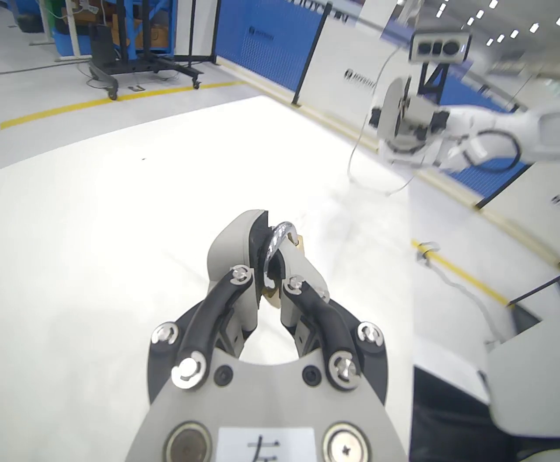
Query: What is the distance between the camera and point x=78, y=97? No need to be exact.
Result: 151 cm
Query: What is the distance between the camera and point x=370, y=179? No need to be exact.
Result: 61 cm
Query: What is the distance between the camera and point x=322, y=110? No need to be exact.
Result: 283 cm
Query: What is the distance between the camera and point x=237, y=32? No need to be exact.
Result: 268 cm
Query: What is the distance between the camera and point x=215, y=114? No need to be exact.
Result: 52 cm
